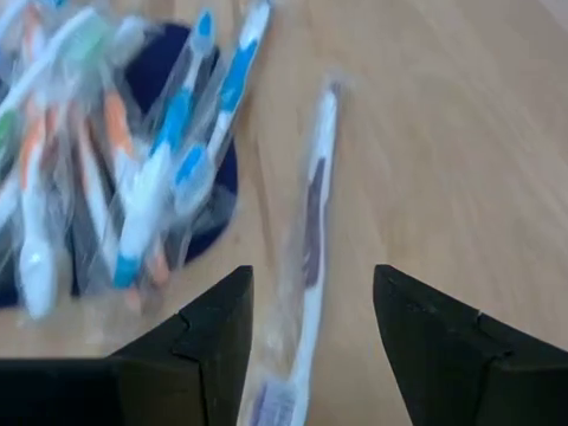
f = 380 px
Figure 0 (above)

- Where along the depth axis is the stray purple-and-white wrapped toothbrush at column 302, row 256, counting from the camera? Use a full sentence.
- The camera is separated from the stray purple-and-white wrapped toothbrush at column 302, row 256 by 163 millimeters.
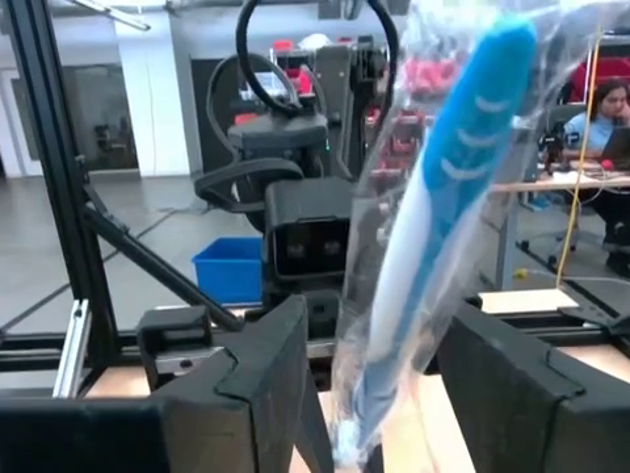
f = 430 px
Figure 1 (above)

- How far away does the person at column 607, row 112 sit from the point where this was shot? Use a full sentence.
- From the lens, the person at column 607, row 112 is about 2681 millimeters away.
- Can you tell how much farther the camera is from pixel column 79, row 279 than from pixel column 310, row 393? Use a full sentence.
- The extra depth of pixel column 79, row 279 over pixel column 310, row 393 is 379 millimeters.
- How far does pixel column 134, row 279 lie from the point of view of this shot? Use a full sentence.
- From the viewpoint of this photo, pixel column 134, row 279 is 3077 millimeters away.
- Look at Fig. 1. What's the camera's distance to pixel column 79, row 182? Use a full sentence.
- From the lens, pixel column 79, row 182 is about 532 millimeters away.
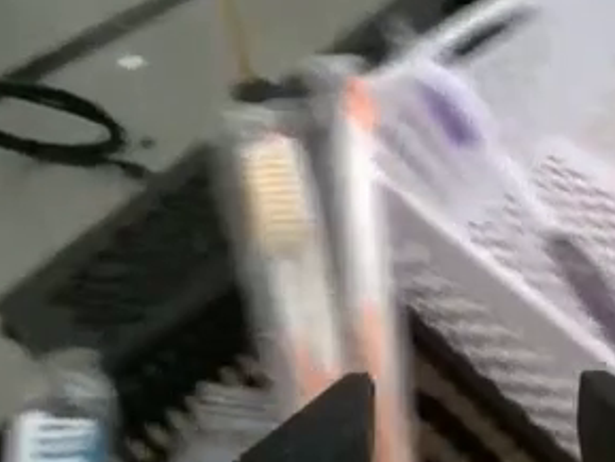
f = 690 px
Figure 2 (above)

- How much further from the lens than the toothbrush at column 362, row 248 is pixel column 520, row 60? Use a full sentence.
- The depth gap between the toothbrush at column 362, row 248 and the farther pixel column 520, row 60 is 79 millimeters.
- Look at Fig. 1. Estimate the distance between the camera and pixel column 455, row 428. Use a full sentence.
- From where the picture was taken, pixel column 455, row 428 is about 455 millimeters away.
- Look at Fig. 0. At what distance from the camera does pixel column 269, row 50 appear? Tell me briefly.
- The depth of pixel column 269, row 50 is 239 millimeters.
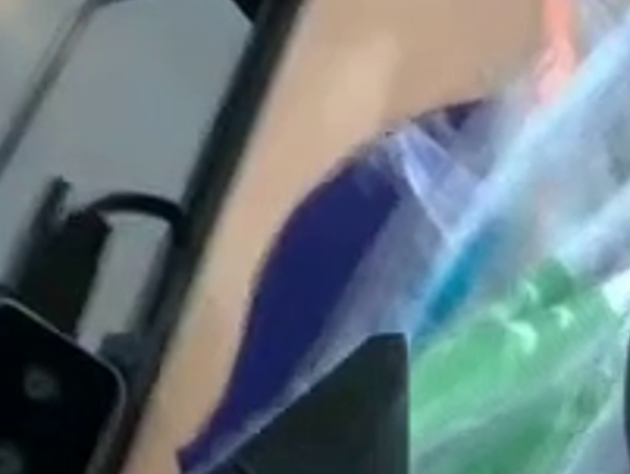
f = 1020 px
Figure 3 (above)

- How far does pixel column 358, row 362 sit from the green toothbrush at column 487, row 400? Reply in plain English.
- Straight-line distance, the green toothbrush at column 487, row 400 to pixel column 358, row 362: 43 millimeters.
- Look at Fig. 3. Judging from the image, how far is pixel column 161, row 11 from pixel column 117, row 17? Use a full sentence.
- Measured point to point, pixel column 161, row 11 and pixel column 117, row 17 are 137 millimeters apart.
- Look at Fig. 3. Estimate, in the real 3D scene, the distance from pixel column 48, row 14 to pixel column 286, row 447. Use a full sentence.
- As the crow flies, pixel column 48, row 14 to pixel column 286, row 447 is 2587 millimeters.
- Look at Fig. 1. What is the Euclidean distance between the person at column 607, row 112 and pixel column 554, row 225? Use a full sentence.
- The actual distance between the person at column 607, row 112 and pixel column 554, row 225 is close to 1171 millimeters.
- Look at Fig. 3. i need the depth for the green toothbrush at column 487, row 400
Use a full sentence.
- From where the picture was taken, the green toothbrush at column 487, row 400 is about 134 millimeters away.
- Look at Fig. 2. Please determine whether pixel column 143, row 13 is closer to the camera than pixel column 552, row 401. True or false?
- false
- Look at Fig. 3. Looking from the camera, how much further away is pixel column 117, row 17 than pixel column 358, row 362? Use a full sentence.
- The depth of pixel column 117, row 17 exceeds that of pixel column 358, row 362 by 2215 millimeters.
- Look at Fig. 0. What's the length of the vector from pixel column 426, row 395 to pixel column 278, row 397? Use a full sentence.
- The actual distance between pixel column 426, row 395 and pixel column 278, row 397 is close to 71 millimeters.
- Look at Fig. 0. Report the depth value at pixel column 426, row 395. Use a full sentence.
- Looking through the camera, pixel column 426, row 395 is about 77 millimeters away.
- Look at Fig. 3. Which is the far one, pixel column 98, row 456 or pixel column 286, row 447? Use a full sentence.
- As for pixel column 98, row 456 and pixel column 286, row 447, the farther away is pixel column 98, row 456.
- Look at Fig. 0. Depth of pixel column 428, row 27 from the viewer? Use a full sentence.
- Judging by eye, pixel column 428, row 27 is 237 millimeters from the camera.
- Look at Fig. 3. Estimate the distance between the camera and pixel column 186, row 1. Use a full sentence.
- Pixel column 186, row 1 has a depth from the camera of 2189 millimeters.
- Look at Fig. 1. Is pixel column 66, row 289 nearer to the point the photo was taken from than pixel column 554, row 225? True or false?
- true
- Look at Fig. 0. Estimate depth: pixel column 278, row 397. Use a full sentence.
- The distance between the camera and pixel column 278, row 397 comes out to 135 millimeters.
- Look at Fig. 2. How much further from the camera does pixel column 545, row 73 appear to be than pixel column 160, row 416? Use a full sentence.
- The depth gap between pixel column 160, row 416 and the farther pixel column 545, row 73 is 65 millimeters.
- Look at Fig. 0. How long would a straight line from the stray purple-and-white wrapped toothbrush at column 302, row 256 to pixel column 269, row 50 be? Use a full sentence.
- Measured in 3D, the distance from the stray purple-and-white wrapped toothbrush at column 302, row 256 to pixel column 269, row 50 is 143 millimeters.
